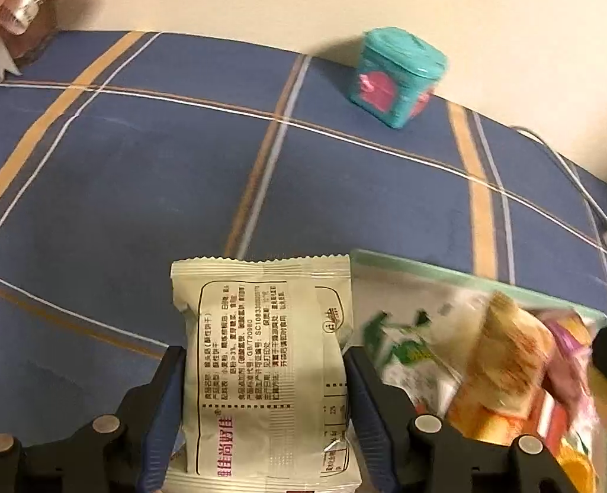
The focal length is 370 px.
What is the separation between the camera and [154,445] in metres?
0.072

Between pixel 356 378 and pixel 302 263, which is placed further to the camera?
pixel 302 263

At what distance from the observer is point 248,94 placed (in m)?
0.347

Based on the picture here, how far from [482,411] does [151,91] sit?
0.384 meters

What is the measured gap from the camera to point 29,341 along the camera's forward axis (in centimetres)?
18.2

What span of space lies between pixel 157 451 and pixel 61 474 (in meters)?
0.026

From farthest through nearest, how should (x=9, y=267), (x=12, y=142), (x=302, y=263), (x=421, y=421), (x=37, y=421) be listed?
(x=12, y=142) → (x=9, y=267) → (x=37, y=421) → (x=302, y=263) → (x=421, y=421)

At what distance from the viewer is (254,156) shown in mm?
299

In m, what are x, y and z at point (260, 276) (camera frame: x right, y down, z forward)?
(-0.014, 0.010, 0.122)

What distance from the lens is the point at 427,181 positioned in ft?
1.082

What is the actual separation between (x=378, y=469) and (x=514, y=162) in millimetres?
438

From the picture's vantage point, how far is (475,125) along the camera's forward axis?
0.420m

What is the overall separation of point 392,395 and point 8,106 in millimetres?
449

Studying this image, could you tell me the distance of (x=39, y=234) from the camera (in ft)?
0.730

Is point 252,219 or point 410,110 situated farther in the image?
point 410,110

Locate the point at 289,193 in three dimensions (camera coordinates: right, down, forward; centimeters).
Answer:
(-1.1, -4.2, 28.5)

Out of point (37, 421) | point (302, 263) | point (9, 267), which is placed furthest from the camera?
point (9, 267)

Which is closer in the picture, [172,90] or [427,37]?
[172,90]

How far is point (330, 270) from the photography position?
0.130m

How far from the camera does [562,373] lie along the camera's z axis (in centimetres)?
21.6

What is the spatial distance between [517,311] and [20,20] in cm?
48.8

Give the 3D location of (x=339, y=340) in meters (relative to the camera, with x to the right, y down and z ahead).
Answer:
(0.012, 0.030, 0.113)

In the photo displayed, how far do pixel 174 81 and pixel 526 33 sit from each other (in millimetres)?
433
